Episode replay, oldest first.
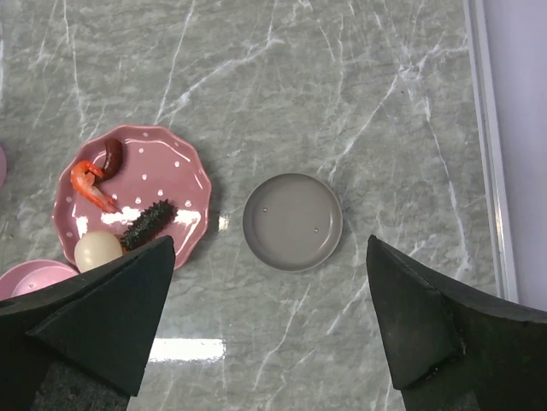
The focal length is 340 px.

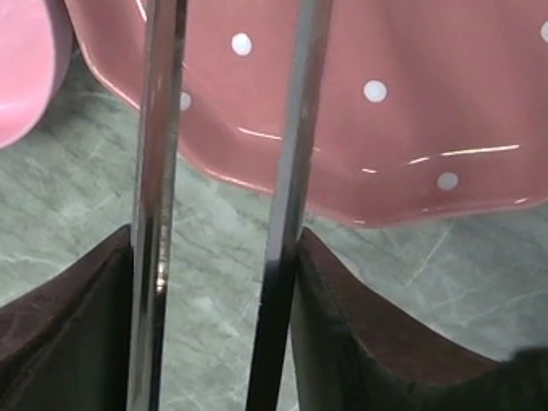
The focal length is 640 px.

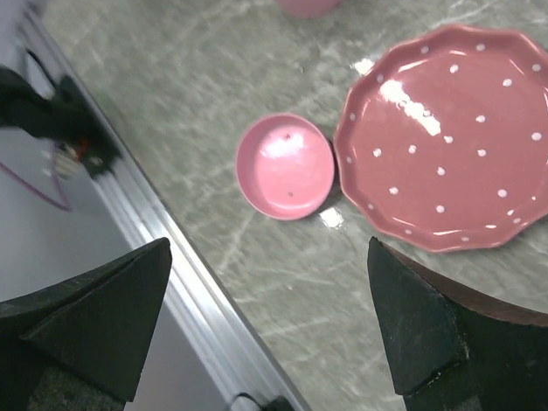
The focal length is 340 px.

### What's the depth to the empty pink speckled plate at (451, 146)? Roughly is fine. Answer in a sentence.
That's 30 centimeters.

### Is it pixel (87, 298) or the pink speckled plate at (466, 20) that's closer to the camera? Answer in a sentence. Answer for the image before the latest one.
That would be pixel (87, 298).

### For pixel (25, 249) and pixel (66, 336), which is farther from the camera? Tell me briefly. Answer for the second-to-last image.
Pixel (25, 249), I'd say.

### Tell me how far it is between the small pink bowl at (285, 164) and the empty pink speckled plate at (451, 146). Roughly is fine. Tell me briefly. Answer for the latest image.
Somewhere around 17 centimeters.

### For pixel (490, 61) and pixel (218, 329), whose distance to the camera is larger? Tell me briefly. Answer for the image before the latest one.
Looks like pixel (218, 329).

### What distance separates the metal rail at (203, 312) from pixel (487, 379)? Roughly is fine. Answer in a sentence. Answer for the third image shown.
That's roughly 43 centimeters.

